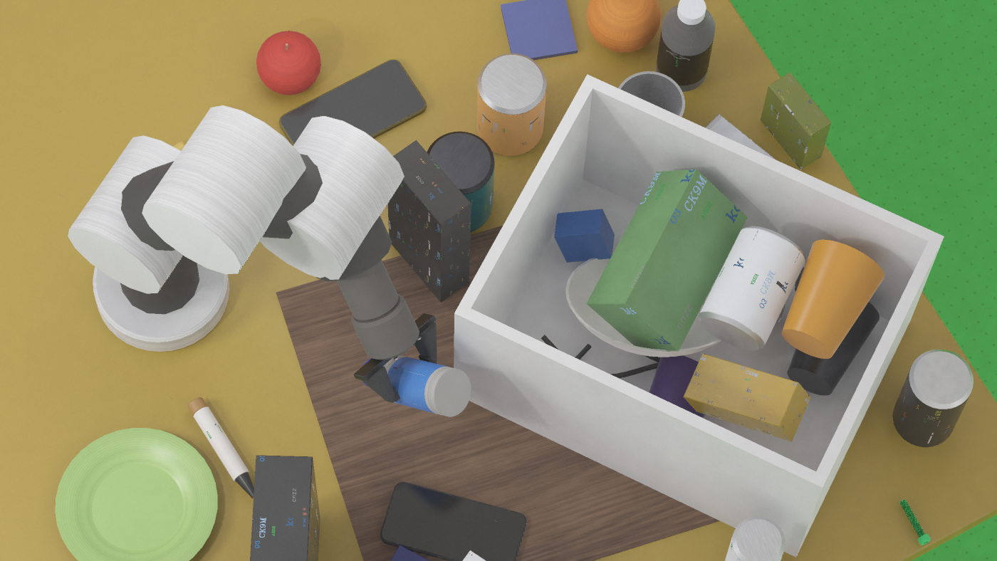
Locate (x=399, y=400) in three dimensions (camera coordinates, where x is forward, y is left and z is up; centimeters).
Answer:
(283.4, 10.0, -12.1)

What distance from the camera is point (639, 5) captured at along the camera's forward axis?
10.123 ft

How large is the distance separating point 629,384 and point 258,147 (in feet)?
1.438

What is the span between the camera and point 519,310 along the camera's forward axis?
301.3 centimetres

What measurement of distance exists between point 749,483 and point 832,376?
0.652ft

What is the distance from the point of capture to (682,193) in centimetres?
287.1

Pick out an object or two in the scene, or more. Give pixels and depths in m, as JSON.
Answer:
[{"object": "phone", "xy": [451, 525], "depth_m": 2.910}, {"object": "plate", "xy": [137, 499], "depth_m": 2.921}]

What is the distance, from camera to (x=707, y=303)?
9.385 feet

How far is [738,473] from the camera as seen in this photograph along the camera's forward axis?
9.137 feet

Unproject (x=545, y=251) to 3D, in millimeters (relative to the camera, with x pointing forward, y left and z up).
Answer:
(3042, -51, 31)

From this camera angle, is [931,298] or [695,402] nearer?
[695,402]

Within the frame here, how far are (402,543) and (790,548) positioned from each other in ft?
1.317

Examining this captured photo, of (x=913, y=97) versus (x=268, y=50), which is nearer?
(x=268, y=50)

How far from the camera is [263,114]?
3107 mm

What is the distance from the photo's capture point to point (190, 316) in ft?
9.747

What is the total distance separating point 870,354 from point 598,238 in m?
0.318

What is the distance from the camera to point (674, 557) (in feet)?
9.551

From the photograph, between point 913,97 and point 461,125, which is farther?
point 913,97
